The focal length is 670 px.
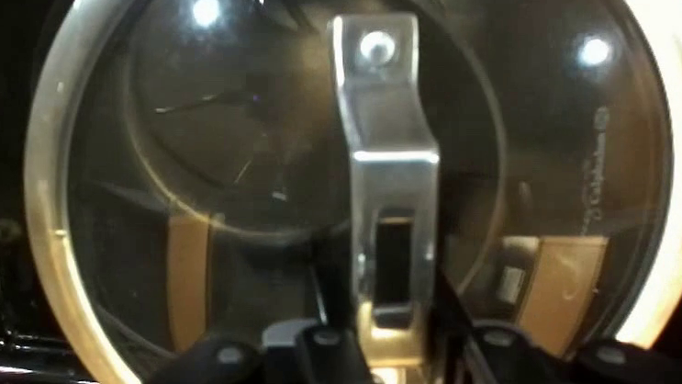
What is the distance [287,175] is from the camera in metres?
0.171

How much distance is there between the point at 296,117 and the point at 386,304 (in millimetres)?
55

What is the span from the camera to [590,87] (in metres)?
0.174

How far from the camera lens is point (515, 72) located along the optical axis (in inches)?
6.75

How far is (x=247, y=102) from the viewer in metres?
0.167

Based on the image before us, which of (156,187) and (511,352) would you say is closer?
(511,352)

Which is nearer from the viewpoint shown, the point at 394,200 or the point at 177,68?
the point at 394,200

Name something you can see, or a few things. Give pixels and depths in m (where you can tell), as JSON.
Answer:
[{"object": "glass lid", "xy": [253, 146]}, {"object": "lid handle", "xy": [391, 173], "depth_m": 0.130}]

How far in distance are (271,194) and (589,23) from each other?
8.4 centimetres

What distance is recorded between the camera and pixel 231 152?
170mm

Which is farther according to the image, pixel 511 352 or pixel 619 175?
pixel 619 175

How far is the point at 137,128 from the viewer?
0.167m

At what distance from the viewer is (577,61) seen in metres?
0.172

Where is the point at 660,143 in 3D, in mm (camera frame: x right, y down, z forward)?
(78, -11, 178)

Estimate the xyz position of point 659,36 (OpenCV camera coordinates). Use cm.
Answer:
(7.2, -3.5, 16.9)

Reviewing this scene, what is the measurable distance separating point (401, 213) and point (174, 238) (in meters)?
0.070

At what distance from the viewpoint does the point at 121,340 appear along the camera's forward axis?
6.94 inches

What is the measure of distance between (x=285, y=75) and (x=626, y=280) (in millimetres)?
104
